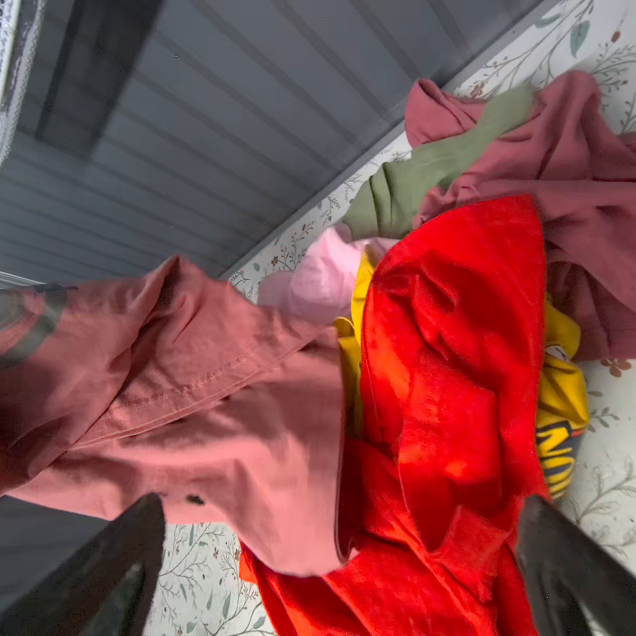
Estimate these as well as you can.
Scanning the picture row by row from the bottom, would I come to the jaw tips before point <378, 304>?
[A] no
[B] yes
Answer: B
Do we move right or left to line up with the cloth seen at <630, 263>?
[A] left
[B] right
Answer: B
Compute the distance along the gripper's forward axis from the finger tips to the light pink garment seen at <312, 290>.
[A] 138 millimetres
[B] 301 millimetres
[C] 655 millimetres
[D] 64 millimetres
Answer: B
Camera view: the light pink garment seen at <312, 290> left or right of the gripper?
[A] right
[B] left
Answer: B
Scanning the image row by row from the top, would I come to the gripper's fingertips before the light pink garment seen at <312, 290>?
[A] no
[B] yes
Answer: A
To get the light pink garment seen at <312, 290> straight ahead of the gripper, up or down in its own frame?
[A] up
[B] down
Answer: B
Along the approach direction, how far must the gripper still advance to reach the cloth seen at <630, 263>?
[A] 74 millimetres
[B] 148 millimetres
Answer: B
